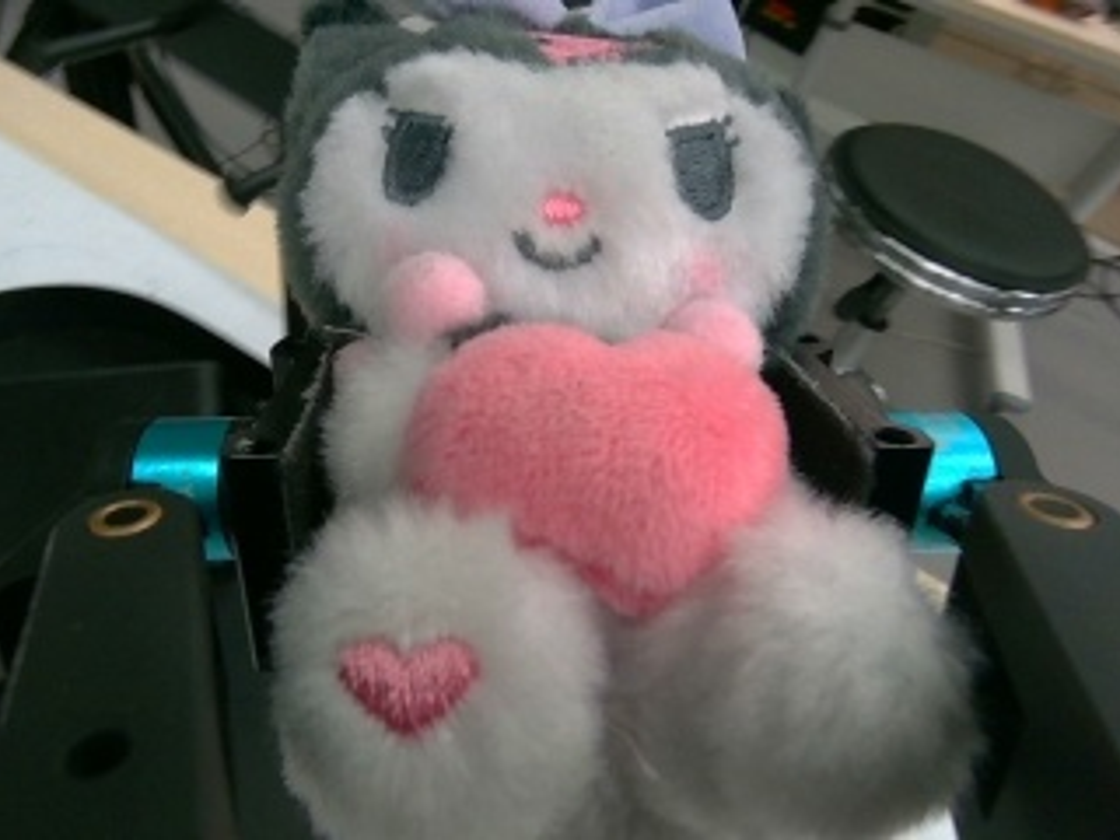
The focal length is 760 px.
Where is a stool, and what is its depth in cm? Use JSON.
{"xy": [971, 236], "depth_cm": 84.2}
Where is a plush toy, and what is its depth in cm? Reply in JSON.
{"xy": [614, 642], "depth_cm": 6.7}
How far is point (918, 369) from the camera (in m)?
1.531
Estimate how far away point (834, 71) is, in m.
1.510
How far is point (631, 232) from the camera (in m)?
0.084
